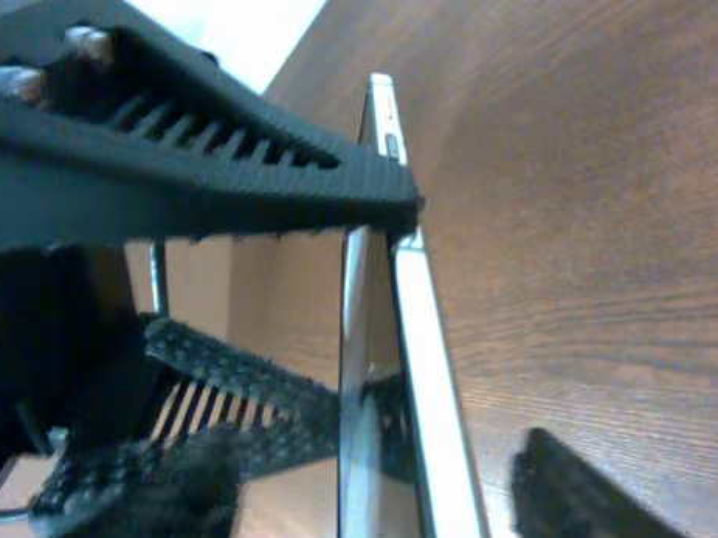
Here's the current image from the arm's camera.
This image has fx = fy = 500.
[INFO] the point at x=439, y=188 or the point at x=526, y=399 in front: The point at x=526, y=399
[INFO] the point at x=331, y=307 or the point at x=16, y=267 in front: The point at x=16, y=267
[INFO] the point at x=33, y=448 or the point at x=250, y=194 in front: The point at x=250, y=194
[INFO] camera-to-point at x=233, y=233 distance: 77 mm
